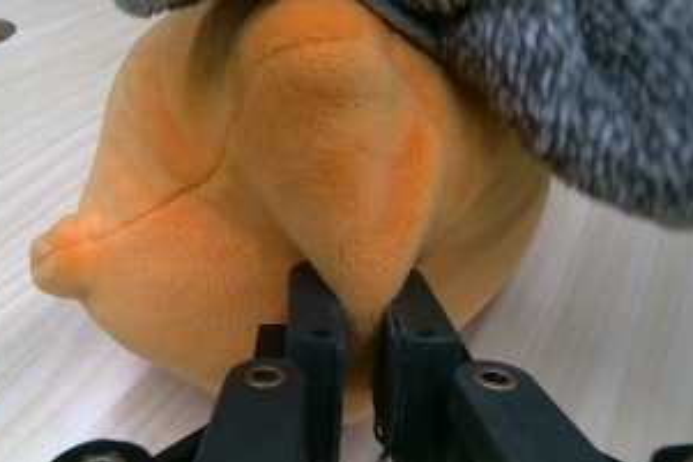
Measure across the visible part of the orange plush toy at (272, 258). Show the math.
Real size ≈ 8.6 cm
Endpoints: (207, 389), (388, 29)
Size in the image = √((388 - 207)² + (389 - 29)²) = 403 px
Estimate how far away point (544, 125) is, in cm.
9.4
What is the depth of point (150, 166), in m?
0.120
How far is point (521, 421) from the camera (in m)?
0.063
